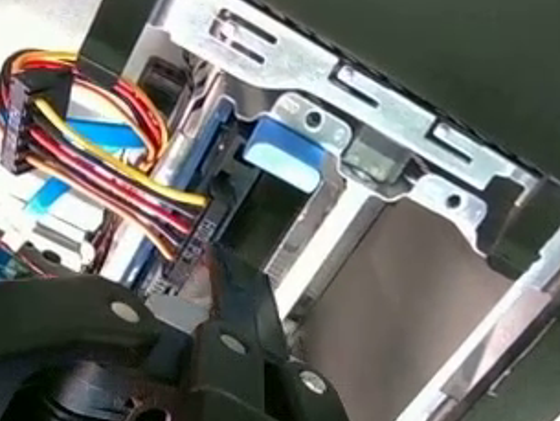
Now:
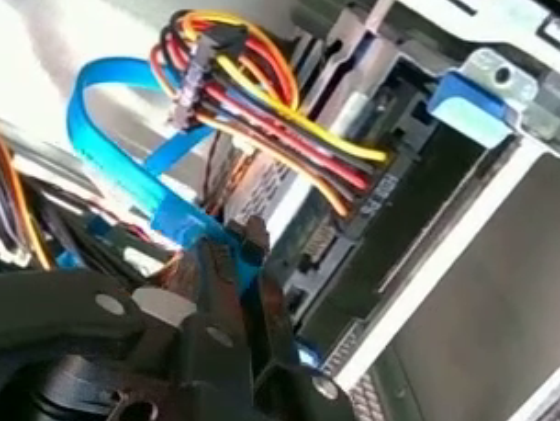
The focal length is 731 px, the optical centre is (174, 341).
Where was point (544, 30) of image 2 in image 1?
[336, 76]
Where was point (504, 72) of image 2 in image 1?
[314, 116]
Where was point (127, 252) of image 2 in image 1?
hidden
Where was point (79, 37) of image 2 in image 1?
out of view
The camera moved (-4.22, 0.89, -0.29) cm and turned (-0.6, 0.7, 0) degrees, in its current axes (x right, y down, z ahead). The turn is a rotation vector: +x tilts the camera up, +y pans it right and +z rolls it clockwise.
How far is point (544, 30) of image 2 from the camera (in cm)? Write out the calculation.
In image 1: (336, 76)
Lens distortion: too large to triangulate
Depth ~ 13.8 cm
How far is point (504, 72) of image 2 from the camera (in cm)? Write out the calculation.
In image 1: (314, 116)
Lens distortion: small
With the camera's turn undone = (314, 116) rotated by (0.6, -0.7, 0) degrees = (305, 108)
Parallax in x = 305 - 504 = -199 px
Pixels from centre = 305 - 174 = 131 px
Depth = (focal length * move right - pixels from centre * move ahead) / parallax = (731 * (-4.22) - 131 * (-0.29)) / (-199) = (-3084.82 - (-37.99)) / (-199) = -3046.83 / (-199) = 15.3 cm
